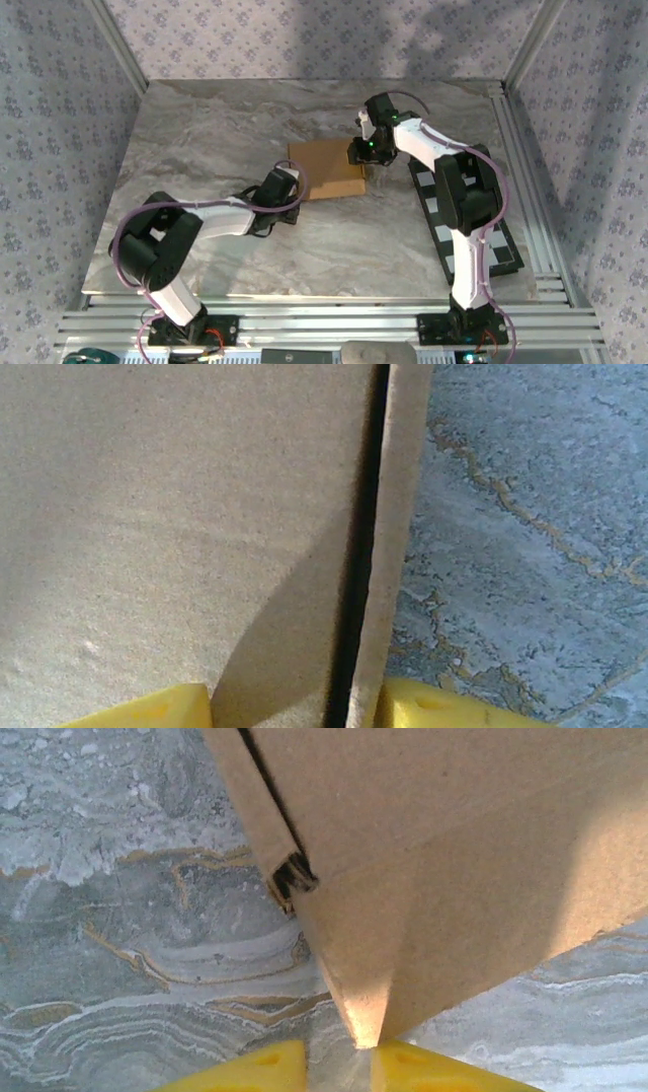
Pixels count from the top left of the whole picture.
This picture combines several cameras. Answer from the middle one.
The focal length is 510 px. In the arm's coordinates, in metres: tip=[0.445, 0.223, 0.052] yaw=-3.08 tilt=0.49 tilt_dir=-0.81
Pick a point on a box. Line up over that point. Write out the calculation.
Box: at (129, 458)
Going straight down, the gripper lands at: (311, 681)
Error right in the image ≈ -0.043 m
Error up in the image ≈ 0.047 m
Image right, in the arm's axes = (cos(yaw), sin(yaw)) = (cos(-3.08), sin(-3.08)) = (-0.998, -0.062)
Image up, in the arm's axes = (-sin(yaw), cos(yaw)) = (0.062, -0.998)
Move = error right · image right + error up · image up = -0.043 · (-0.998, -0.062) + 0.047 · (0.062, -0.998) = (0.046, -0.044) m
Target = tip + move = (0.445, 0.223) + (0.046, -0.044) = (0.491, 0.179) m
Length of the move = √(0.046² + (-0.044)²) = 0.064 m
Lined up before moving (within 0.02 m)? 0.064 ≥ 0.02, so no
